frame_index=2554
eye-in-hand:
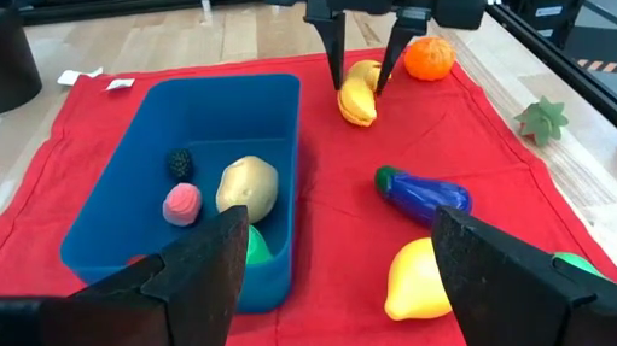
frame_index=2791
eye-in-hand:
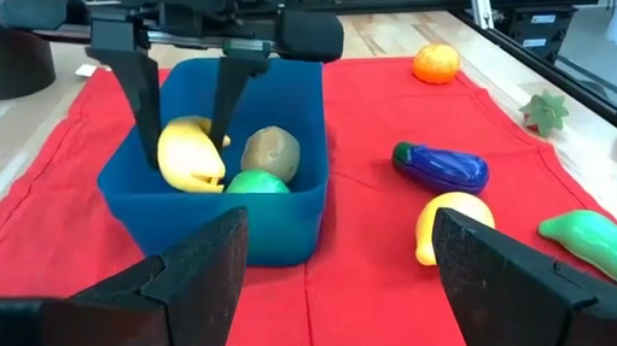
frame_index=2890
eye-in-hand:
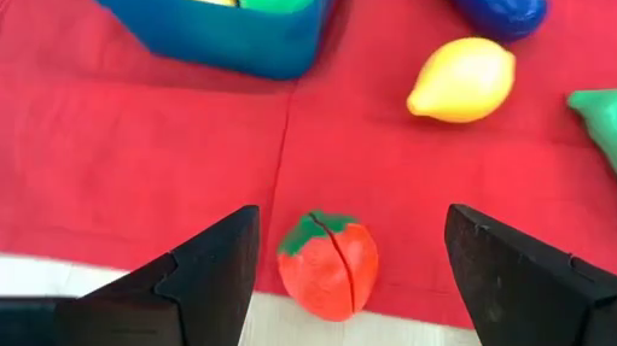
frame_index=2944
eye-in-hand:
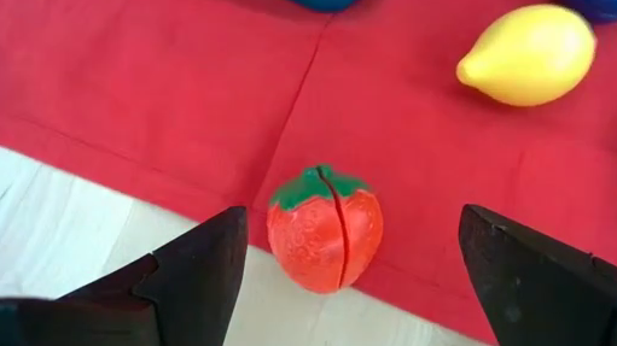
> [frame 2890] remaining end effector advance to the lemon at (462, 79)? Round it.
About 4 inches
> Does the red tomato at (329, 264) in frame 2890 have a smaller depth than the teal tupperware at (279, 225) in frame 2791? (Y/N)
Y
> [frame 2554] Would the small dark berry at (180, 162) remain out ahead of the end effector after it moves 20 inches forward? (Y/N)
N
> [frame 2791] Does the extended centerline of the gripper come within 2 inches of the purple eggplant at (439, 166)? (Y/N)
N
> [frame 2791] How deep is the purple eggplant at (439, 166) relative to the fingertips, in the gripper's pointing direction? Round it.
About 7 inches
